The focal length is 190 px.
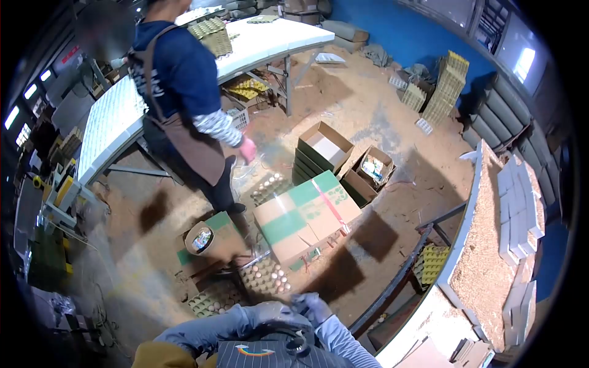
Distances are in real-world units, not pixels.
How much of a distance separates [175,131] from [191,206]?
1047 mm

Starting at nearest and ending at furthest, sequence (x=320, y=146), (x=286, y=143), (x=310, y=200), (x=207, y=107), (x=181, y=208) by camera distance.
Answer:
(x=207, y=107) → (x=310, y=200) → (x=320, y=146) → (x=181, y=208) → (x=286, y=143)

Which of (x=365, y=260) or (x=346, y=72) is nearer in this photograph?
(x=365, y=260)

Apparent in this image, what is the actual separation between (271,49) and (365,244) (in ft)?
5.590

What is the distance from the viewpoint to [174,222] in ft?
4.768

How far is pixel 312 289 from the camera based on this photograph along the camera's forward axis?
46.46 inches

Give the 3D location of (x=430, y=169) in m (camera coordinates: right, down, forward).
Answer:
(1.500, -0.120, 1.538)

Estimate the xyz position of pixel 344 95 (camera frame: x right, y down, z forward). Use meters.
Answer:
(0.696, -1.028, 2.036)

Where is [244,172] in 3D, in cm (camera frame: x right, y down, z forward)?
(-36.1, -7.6, 161.7)

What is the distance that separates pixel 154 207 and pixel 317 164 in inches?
62.59

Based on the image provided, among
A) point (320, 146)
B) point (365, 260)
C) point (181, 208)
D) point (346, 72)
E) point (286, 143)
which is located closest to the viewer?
point (320, 146)

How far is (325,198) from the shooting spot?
845 millimetres

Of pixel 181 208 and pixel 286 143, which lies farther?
pixel 286 143

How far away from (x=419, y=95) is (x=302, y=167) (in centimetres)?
203.3

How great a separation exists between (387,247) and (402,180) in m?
0.667

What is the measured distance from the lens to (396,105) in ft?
6.446

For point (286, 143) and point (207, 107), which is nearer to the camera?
point (207, 107)

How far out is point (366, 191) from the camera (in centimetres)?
90.9

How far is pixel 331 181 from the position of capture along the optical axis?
0.898 meters

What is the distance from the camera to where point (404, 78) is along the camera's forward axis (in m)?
2.199

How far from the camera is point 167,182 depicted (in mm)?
1571

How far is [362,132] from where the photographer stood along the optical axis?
5.889 feet

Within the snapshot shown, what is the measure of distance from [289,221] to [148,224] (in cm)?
158.0
